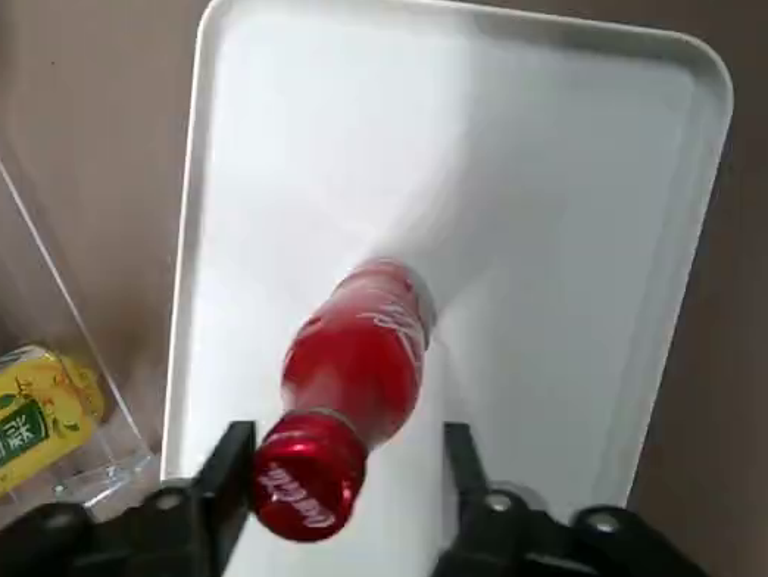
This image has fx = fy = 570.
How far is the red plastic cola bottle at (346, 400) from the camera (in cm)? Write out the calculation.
True size ≈ 4.4 cm
Opposite edges: (283, 381), (405, 419)
Size in the image = √((405 - 283)² + (419 - 381)²) = 128 px
Depth = focal length × true size / size in the image = 570 × 4.4 / 128 = 19.6 cm
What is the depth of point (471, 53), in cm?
29.0
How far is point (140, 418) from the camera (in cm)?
35.4
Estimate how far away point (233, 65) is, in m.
0.306
